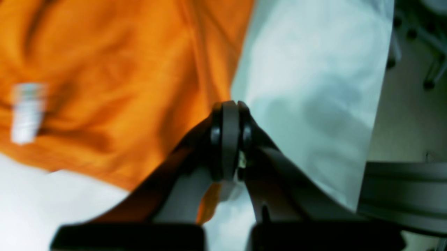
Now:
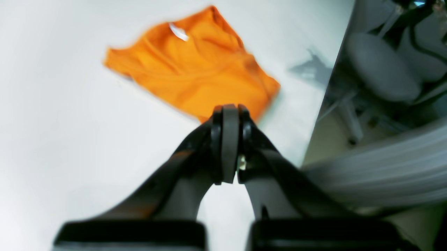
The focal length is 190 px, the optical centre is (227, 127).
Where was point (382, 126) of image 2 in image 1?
[422, 45]
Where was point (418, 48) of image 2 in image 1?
out of view
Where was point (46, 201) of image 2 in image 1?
out of view
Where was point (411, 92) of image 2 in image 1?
out of view
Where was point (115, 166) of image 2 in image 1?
out of view
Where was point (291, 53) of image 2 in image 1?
out of view
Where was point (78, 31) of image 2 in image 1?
out of view
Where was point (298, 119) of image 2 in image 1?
[342, 93]
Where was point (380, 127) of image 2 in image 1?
[420, 47]
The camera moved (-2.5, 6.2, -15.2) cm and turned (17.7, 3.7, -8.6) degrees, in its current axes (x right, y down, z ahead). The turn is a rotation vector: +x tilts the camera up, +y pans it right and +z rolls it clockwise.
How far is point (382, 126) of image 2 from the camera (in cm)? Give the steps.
Same point in image 1: (422, 45)
Lens distortion: too large to triangulate
Estimated depth ≈ 153.9 cm
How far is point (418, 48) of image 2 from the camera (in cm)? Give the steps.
Same point in image 1: out of view, so can't triangulate
Estimated depth ≈ 97.3 cm
